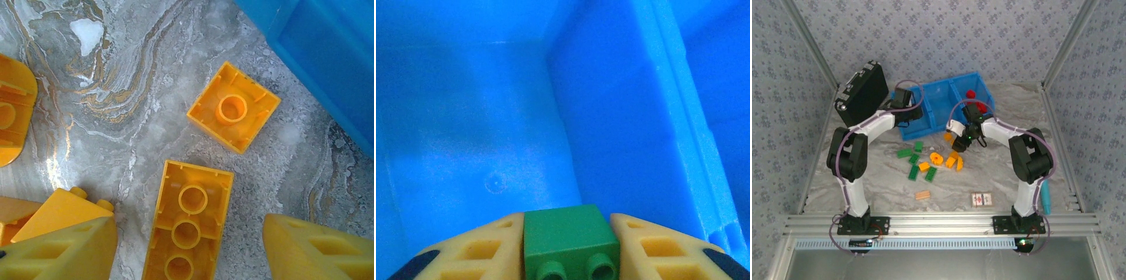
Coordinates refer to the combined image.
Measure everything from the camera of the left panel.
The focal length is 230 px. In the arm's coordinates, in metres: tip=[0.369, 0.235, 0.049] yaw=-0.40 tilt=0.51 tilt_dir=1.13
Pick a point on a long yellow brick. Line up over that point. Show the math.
Long yellow brick: pixel (188, 225)
Where the gripper would land: (189, 219)
Offset right in the image ≈ 0.000 m
Offset up in the image ≈ -0.004 m
Image right, in the arm's axes = (cos(yaw), sin(yaw)) = (cos(-0.40), sin(-0.40)) = (0.921, -0.389)
Image up, in the arm's axes = (-sin(yaw), cos(yaw)) = (0.389, 0.921)
Move = offset right × image right + offset up × image up = 0.000 × (0.921, -0.389) + (-0.004) × (0.389, 0.921) = (-0.002, -0.004) m
New position = tip + move = (0.369, 0.235) + (-0.002, -0.004) = (0.367, 0.231) m
Length of the move = √((-0.002)² + (-0.004)²) = 0.004 m
Already lined up (within 0.02 m)? 0.004 < 0.02, so yes
